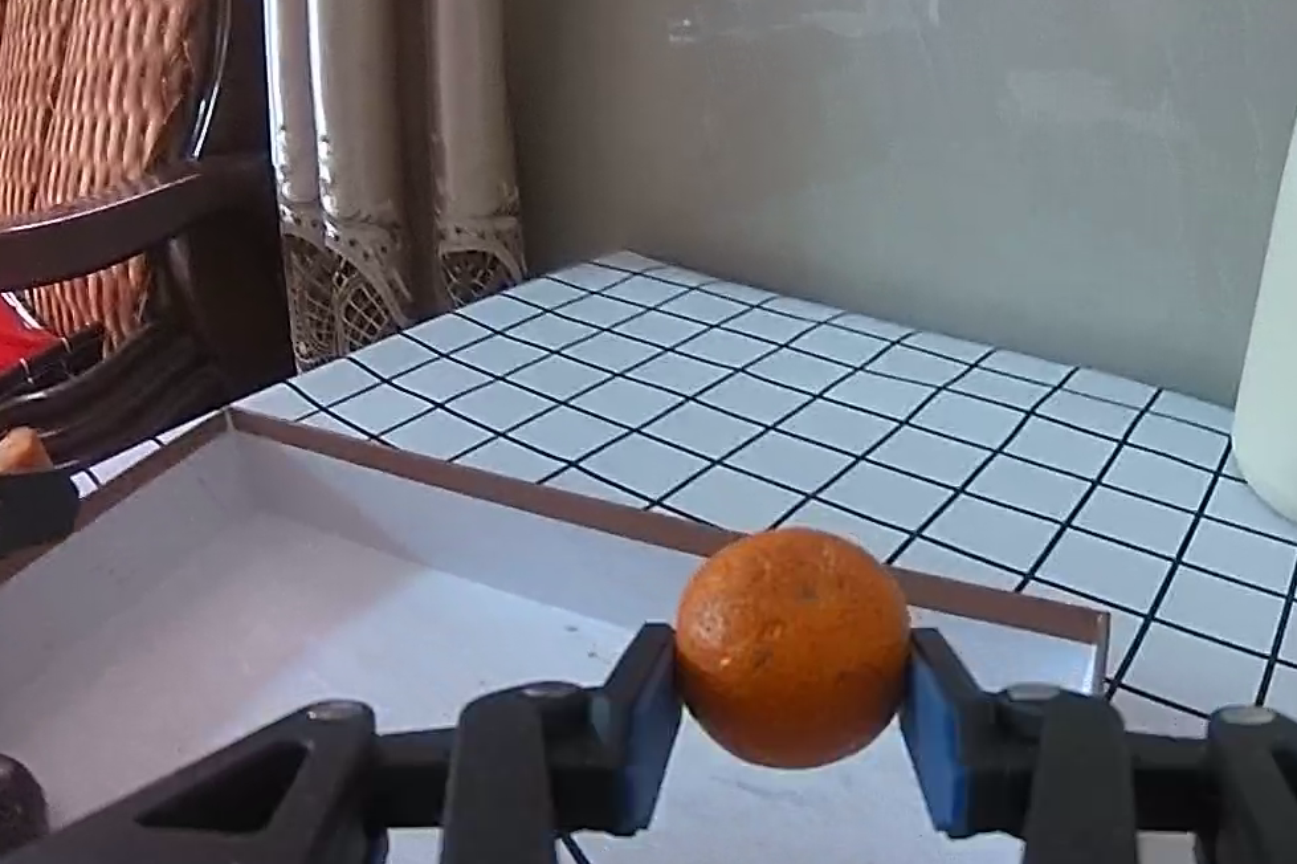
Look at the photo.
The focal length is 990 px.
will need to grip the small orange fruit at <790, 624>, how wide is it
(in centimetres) 3.1 centimetres
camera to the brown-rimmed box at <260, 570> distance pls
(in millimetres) 326 millimetres
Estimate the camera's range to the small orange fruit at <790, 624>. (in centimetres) 12.7 centimetres
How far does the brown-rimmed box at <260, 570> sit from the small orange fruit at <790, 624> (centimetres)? 28.2 centimetres
